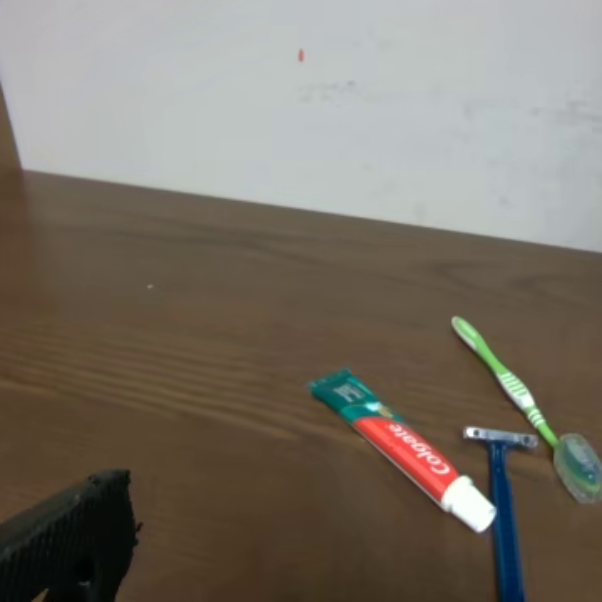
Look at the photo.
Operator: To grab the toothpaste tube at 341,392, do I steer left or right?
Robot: left
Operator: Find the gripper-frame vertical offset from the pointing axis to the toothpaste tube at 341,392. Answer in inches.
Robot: down: 5.3
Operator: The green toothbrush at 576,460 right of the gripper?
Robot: Yes.
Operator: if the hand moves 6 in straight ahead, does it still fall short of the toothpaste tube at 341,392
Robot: Yes.
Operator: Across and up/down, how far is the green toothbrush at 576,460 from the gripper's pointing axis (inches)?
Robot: right: 4.4 / down: 5.8
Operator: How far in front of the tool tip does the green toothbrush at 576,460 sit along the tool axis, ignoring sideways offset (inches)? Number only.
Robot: 6.7
